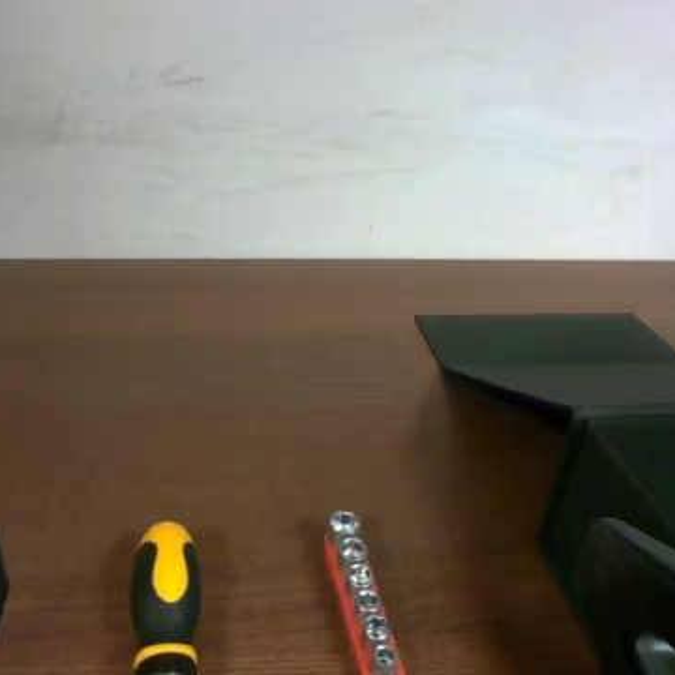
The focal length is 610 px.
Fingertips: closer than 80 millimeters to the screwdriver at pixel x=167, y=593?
no
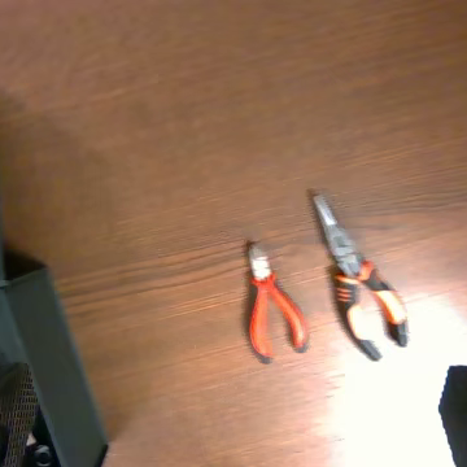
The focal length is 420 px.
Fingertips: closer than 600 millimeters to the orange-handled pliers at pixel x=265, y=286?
yes
